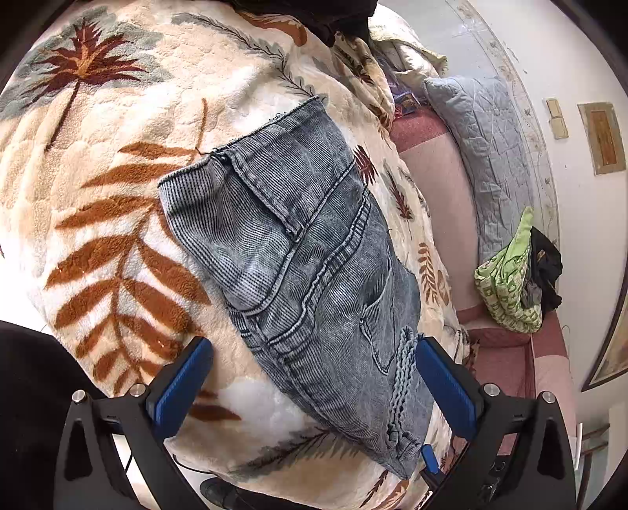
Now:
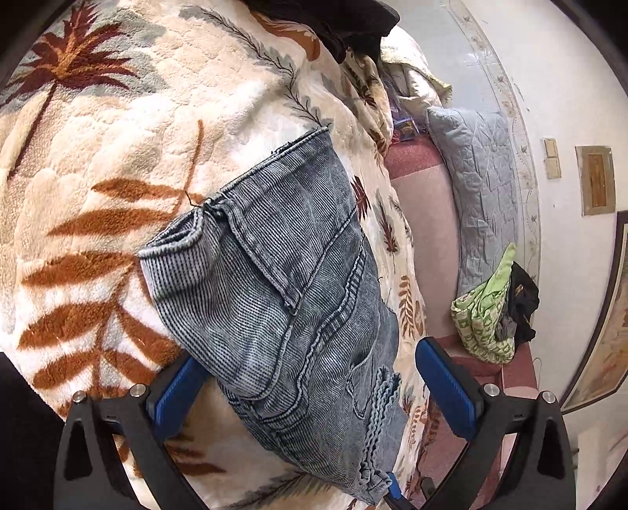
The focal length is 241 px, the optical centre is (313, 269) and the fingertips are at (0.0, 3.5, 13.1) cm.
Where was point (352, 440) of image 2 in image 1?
[374, 393]
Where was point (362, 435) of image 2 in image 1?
[386, 391]
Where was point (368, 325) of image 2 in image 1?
[375, 260]
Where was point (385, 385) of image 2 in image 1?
[409, 345]
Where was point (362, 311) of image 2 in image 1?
[367, 248]
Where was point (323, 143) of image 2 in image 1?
[315, 108]
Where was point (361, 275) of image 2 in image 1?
[366, 221]
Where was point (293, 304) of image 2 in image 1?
[294, 231]
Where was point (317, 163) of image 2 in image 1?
[311, 125]
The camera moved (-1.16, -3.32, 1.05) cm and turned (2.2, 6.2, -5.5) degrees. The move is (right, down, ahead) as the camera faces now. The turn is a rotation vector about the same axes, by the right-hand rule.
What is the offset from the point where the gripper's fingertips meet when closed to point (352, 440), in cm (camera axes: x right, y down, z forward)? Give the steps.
Same point in image 1: (374, 393)
Lens distortion: too large to triangulate
Estimated depth: about 17.0 cm
Right of the camera: about 3.4 cm
Down from the camera: about 14.9 cm
Offset = (right, down, depth) - fingertips = (3.4, 14.9, 17.0) - (0.0, 3.5, 13.1) = (3.4, 11.4, 3.9) cm
Between the fingers? no
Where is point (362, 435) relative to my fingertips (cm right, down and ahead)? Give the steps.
Same point in image 1: (386, 391)
Lens distortion: too large to triangulate
Estimated depth: about 20.3 cm
Right of the camera: about 5.1 cm
Down from the camera: about 17.1 cm
Offset = (right, down, depth) - fingertips = (5.1, 17.1, 20.3) - (0.0, 3.5, 13.1) = (5.1, 13.6, 7.2) cm
Between the fingers? no
